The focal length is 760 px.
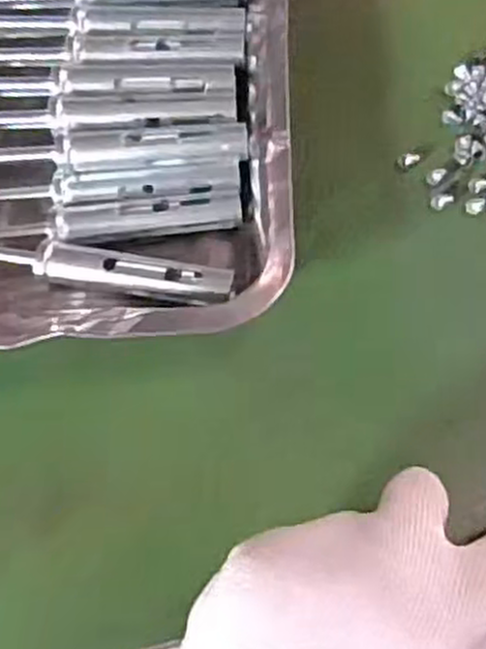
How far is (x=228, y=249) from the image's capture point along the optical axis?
1.164 ft

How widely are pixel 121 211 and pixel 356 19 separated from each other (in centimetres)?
17.2

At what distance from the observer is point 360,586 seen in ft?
0.77

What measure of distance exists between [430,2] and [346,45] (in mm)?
55

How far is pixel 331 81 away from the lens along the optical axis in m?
0.39

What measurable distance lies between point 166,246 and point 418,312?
0.12m

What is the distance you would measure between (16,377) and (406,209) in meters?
0.20

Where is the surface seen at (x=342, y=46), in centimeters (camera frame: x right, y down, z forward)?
(5.4, -15.1, 39.6)

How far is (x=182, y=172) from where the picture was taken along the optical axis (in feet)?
1.17

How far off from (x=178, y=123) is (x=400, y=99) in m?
0.12

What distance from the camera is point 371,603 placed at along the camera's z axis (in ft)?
0.76

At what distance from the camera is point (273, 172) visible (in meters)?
0.34

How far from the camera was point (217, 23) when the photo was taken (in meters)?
0.38

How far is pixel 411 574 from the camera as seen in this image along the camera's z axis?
23.7 cm

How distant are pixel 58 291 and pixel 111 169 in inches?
2.42

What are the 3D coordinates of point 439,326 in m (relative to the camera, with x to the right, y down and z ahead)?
(0.090, 0.000, 0.342)

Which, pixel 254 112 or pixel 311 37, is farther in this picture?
pixel 311 37

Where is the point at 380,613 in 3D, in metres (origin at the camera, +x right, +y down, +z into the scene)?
(0.041, 0.085, 0.230)

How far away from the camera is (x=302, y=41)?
0.40 metres
